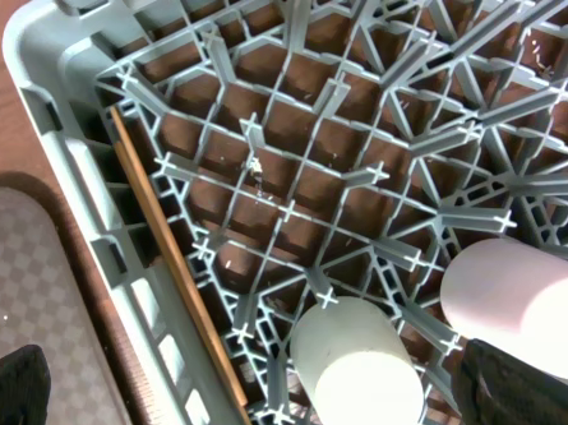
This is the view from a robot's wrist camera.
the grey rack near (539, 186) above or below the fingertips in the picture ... above
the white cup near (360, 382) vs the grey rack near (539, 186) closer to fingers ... white cup
